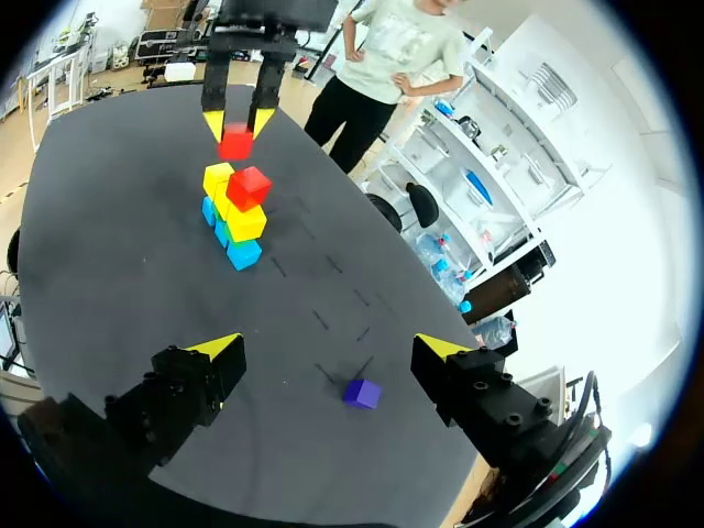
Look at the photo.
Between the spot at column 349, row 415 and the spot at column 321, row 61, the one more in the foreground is the spot at column 349, row 415.
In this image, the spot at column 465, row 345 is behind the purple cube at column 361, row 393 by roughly 20.0 centimeters.
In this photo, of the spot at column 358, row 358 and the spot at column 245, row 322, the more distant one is the spot at column 358, row 358.
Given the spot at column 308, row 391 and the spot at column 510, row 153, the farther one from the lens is the spot at column 510, row 153.
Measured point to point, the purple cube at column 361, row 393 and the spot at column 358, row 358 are 6.3 centimeters apart.
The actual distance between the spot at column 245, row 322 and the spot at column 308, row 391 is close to 10.8 centimeters.
